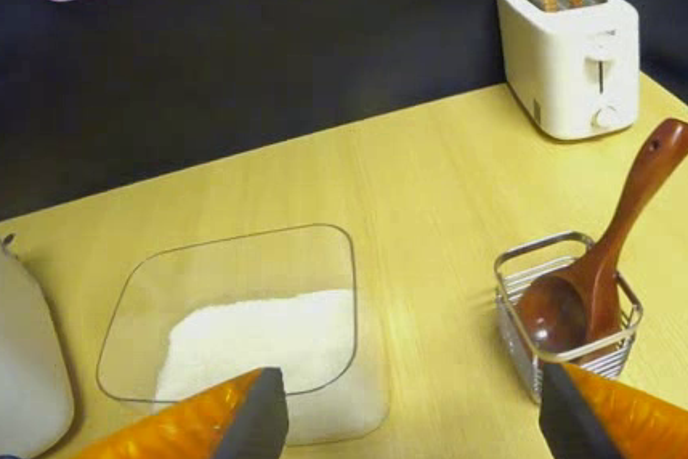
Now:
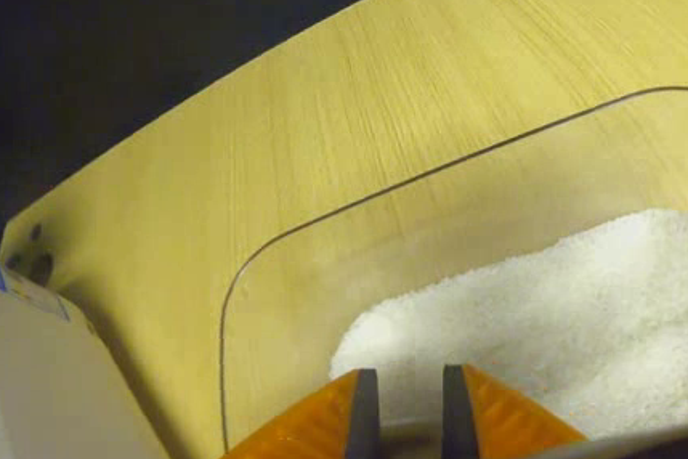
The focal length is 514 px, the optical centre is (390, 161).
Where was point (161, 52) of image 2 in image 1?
[137, 142]
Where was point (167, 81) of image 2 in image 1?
[135, 161]
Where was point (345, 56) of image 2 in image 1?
[246, 175]
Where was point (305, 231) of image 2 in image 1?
[184, 268]
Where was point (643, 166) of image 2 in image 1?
[368, 266]
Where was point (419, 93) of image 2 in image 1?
[275, 206]
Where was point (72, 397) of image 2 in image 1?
[29, 307]
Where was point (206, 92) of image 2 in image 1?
[157, 175]
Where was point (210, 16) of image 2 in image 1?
[172, 129]
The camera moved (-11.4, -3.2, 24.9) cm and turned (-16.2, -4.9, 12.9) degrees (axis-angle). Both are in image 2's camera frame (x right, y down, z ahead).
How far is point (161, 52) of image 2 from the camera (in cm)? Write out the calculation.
Match in image 1: (137, 142)
Lens distortion: too large to triangulate
Depth ≈ 42.4 cm
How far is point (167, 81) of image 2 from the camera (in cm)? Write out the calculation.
Match in image 1: (135, 161)
Lens distortion: too large to triangulate
Depth ≈ 45.9 cm
